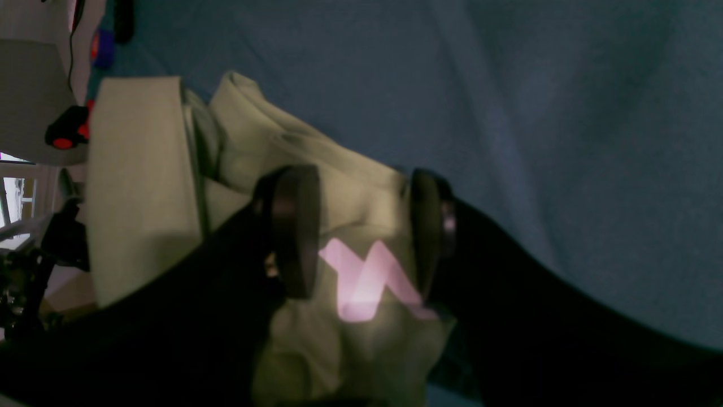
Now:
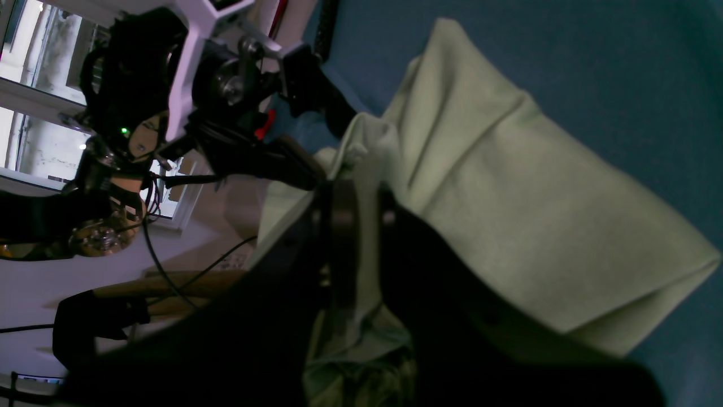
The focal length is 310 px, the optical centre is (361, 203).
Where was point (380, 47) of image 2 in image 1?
[179, 37]
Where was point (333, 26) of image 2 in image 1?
[135, 18]
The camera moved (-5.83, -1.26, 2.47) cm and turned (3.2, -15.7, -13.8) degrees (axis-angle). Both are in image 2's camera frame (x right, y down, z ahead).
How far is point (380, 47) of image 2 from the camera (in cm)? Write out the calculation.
Match in image 1: (179, 37)
Lens distortion: small
Without the rotation = (179, 37) rotated by (-3.2, 15.7, 13.8) degrees = (318, 48)
Parallax in x = 318 − 380 = -62 px
Pixels from centre = 318 − 361 = -43 px
Depth = (focal length × move right − pixels from centre × move ahead) ÷ parallax = (310 × (-5.83) − (-43) × 2.47) ÷ (-62) = (-1807.3 − (-106.21)) ÷ (-62) = -1701.09 ÷ (-62) = 27.4 cm
